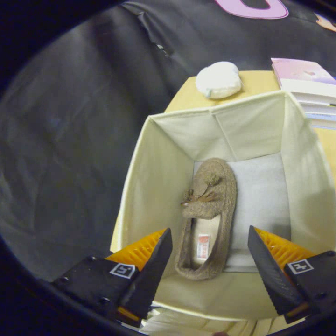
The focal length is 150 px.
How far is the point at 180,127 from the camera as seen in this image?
20.6 centimetres

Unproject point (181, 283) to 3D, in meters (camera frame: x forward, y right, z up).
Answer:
(0.158, 0.003, -0.185)

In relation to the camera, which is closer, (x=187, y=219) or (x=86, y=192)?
(x=187, y=219)

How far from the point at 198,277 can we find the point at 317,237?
0.554ft

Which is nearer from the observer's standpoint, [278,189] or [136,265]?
[136,265]

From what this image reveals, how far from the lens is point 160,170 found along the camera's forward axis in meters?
0.218

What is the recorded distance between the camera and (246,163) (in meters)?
0.260

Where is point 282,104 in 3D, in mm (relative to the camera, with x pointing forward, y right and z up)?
(126, 123, 89)

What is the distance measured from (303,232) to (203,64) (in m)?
0.826

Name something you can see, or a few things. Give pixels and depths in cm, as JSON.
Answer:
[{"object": "box", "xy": [170, 163], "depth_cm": 23.9}]

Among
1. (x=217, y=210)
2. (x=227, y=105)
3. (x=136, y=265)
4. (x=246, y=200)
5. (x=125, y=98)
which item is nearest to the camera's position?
(x=136, y=265)

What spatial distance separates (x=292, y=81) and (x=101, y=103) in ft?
1.737

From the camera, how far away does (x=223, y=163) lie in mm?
250

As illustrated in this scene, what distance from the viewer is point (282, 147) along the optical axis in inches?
7.89

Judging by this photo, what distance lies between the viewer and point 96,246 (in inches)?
17.52

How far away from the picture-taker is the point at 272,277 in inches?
2.04

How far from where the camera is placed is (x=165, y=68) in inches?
23.46

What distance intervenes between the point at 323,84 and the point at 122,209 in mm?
448
